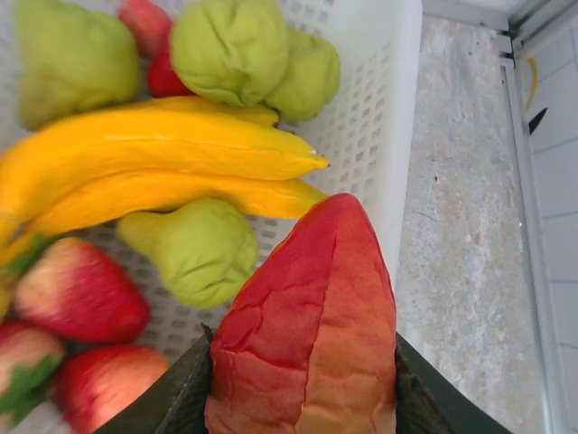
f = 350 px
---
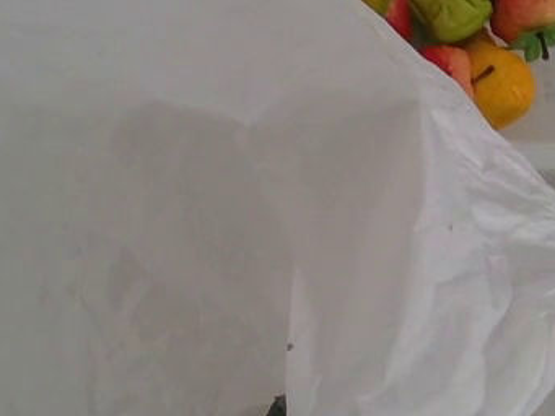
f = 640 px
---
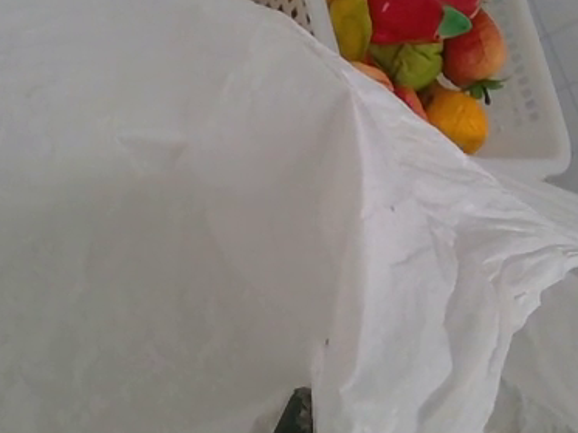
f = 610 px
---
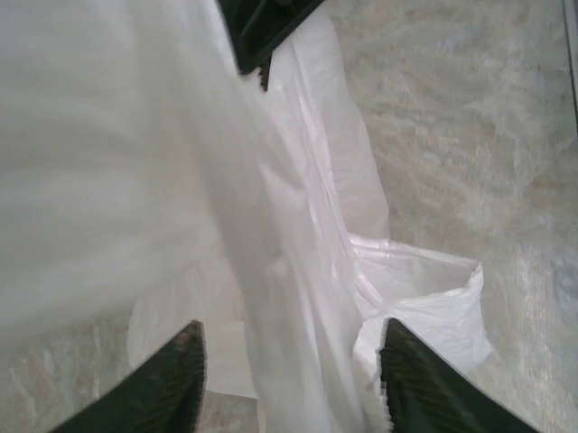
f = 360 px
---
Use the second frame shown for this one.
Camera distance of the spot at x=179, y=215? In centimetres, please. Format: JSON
{"estimate_cm": 28.2}
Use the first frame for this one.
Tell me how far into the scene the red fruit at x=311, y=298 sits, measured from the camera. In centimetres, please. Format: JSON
{"estimate_cm": 7.8}
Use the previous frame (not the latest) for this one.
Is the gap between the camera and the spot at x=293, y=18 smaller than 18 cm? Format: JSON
{"estimate": false}
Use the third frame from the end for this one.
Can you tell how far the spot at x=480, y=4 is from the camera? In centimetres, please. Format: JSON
{"estimate_cm": 41.8}
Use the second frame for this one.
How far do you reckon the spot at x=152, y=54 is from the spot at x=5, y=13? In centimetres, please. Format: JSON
{"estimate_cm": 6.4}
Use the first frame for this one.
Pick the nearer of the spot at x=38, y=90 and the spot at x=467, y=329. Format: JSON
{"estimate": "spot at x=38, y=90"}
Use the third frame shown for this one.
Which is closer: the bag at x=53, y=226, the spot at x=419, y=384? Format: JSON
{"estimate": "spot at x=419, y=384"}
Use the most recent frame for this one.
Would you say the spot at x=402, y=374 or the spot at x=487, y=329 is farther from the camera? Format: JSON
{"estimate": "spot at x=487, y=329"}
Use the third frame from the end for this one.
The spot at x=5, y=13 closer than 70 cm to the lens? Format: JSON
{"estimate": true}
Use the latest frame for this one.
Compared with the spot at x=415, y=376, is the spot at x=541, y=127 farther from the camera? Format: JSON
{"estimate": true}
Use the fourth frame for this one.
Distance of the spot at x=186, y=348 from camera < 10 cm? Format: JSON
{"estimate": true}
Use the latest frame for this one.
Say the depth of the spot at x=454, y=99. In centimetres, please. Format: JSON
{"estimate_cm": 43.5}
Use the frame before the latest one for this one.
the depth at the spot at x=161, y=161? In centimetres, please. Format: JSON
{"estimate_cm": 26.1}
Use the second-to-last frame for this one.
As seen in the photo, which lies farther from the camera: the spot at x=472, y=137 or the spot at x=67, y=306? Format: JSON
{"estimate": "spot at x=472, y=137"}
